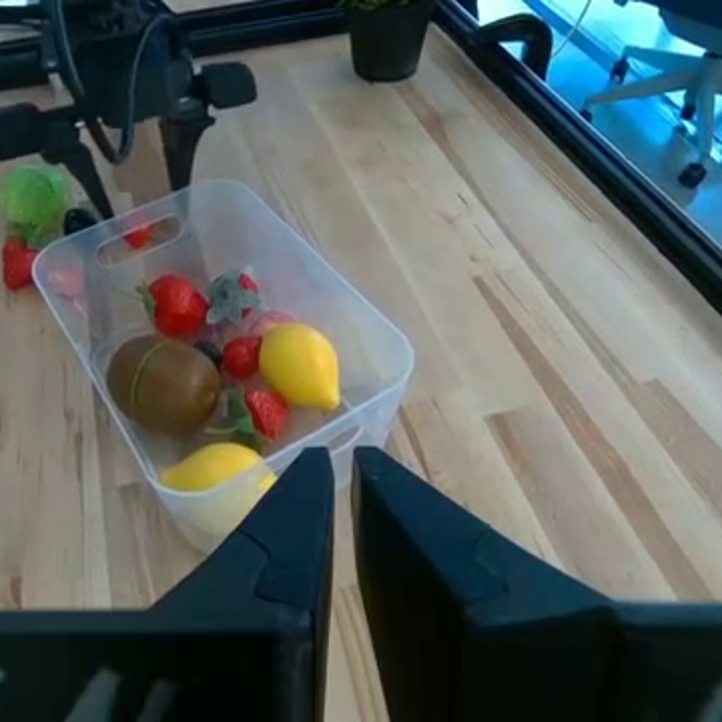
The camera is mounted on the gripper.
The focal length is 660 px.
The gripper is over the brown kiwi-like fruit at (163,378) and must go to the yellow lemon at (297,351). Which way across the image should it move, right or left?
right
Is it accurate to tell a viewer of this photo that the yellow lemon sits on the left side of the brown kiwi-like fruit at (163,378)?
no
